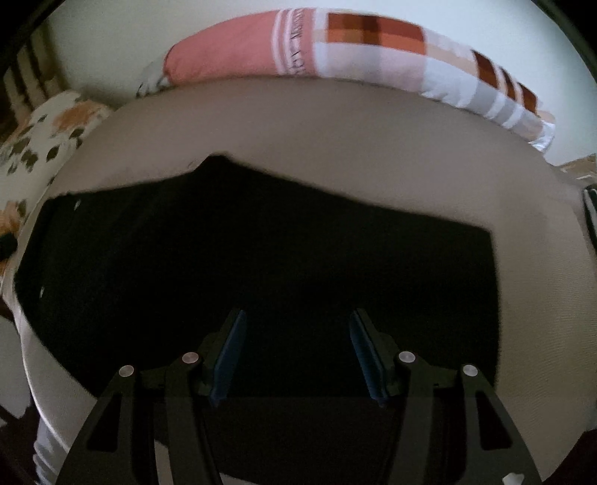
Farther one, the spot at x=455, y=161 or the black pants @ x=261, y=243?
spot at x=455, y=161
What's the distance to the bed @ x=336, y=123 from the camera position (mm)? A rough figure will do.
256
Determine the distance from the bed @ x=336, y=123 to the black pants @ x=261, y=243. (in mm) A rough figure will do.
195
